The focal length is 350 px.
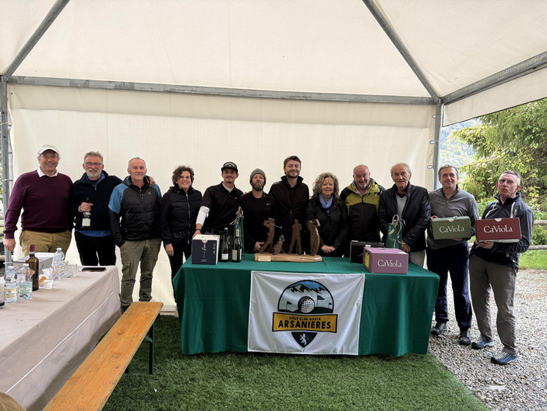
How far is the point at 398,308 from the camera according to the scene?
2.80 meters

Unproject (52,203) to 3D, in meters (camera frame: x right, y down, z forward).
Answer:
(-2.05, -0.02, 3.23)

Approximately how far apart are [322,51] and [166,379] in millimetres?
3254

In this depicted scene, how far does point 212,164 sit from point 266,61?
1.29m

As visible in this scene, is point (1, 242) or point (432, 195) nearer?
point (432, 195)

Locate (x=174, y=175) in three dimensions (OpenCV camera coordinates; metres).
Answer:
(-1.00, -0.30, 3.54)

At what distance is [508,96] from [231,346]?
326 cm

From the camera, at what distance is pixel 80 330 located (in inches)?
82.5

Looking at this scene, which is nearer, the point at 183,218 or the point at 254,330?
the point at 254,330

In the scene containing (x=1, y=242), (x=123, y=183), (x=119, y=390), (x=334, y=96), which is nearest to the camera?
(x=119, y=390)

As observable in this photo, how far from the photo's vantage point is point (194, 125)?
4023mm

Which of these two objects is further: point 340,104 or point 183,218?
point 340,104

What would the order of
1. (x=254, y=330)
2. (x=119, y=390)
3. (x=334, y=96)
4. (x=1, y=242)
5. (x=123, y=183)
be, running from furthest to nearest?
(x=1, y=242) → (x=334, y=96) → (x=123, y=183) → (x=254, y=330) → (x=119, y=390)

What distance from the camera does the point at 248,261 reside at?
300 cm

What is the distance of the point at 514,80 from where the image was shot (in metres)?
3.04

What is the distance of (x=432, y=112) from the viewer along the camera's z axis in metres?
4.15

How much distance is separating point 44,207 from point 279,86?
269cm

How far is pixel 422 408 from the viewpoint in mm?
2291

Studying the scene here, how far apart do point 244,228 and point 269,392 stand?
150cm

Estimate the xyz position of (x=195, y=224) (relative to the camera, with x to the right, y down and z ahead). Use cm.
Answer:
(-79, 19, 353)

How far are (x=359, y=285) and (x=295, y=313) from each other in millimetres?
558

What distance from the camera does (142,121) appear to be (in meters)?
3.96

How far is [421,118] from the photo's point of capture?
4.17m
